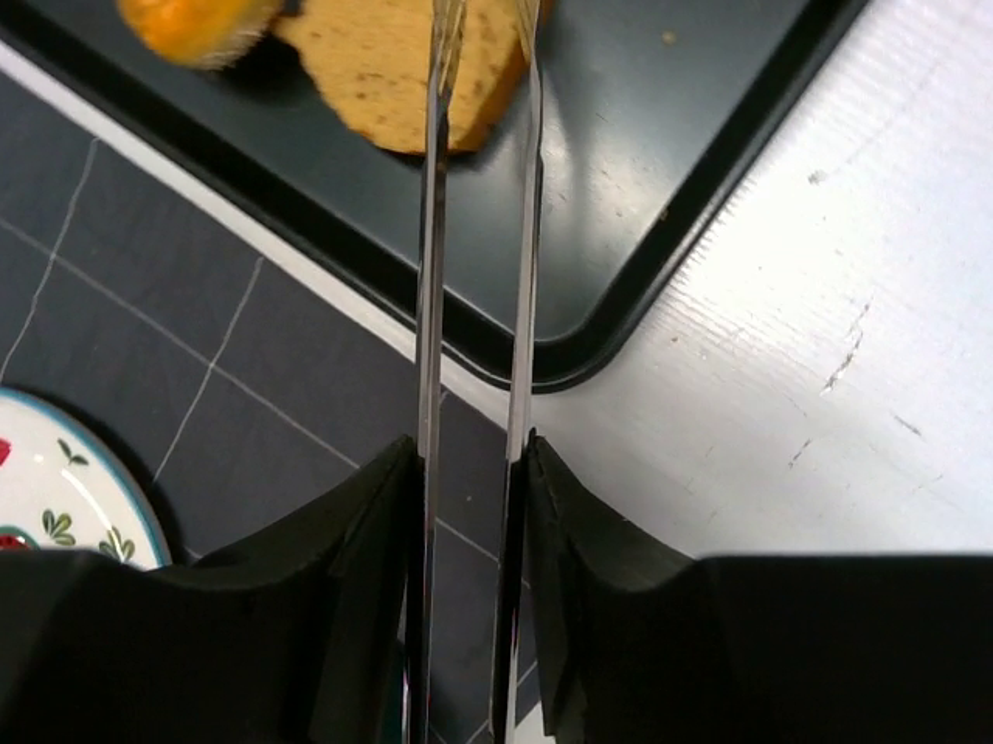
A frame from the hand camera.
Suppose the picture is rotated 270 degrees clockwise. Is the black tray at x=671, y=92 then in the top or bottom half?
top
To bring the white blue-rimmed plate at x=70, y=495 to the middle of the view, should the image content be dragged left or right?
right
